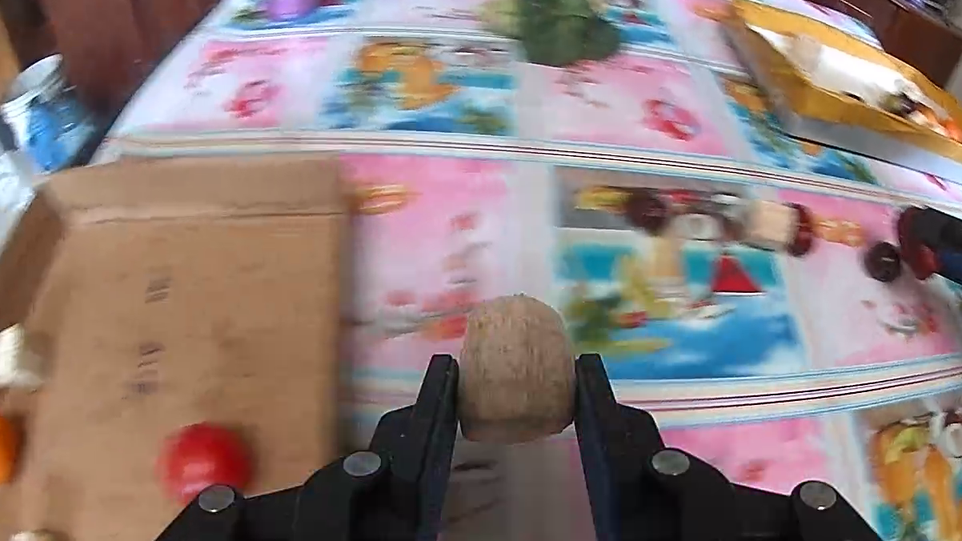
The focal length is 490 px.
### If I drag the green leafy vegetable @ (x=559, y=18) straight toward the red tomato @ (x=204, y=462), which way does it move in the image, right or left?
Left

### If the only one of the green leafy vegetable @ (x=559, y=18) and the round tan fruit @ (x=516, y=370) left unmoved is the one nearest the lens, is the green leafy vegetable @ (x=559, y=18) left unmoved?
No

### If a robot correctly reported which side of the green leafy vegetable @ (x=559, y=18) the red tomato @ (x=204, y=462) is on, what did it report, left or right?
Left

